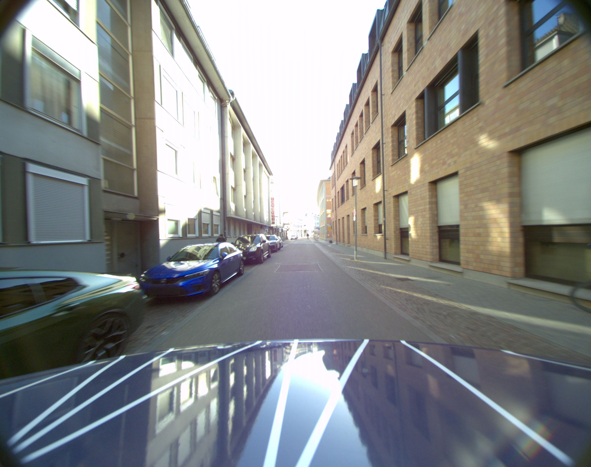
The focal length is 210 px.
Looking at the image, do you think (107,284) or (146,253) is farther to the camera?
(146,253)

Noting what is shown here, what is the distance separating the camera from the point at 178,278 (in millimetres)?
4961

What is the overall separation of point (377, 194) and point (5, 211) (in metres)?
14.4

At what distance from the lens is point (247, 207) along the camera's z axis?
22.5 metres

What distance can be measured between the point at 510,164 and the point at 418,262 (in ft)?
15.7

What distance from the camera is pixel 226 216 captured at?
1534 cm

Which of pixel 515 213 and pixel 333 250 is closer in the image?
pixel 515 213

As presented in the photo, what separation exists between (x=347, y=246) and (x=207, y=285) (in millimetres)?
19406

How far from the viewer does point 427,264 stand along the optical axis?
27.2 feet

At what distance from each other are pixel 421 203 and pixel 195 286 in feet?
28.8

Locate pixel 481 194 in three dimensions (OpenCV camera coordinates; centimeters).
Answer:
(521, -116, 584)

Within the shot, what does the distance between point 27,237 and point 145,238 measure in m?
3.83

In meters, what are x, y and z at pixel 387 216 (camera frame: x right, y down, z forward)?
(5.17, -1.06, 11.77)

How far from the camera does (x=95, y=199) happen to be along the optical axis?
559 centimetres

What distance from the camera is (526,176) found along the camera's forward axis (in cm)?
502

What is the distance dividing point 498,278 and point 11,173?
11.1 meters

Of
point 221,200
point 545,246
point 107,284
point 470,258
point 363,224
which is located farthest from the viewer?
point 363,224

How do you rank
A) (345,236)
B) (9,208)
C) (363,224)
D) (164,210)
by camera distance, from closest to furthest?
1. (9,208)
2. (164,210)
3. (363,224)
4. (345,236)

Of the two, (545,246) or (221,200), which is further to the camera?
(221,200)

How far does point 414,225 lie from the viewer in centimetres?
916

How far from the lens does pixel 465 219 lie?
6.38 meters

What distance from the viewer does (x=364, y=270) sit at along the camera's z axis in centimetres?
960

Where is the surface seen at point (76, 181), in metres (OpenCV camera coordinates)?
(-5.47, -1.35, 5.17)
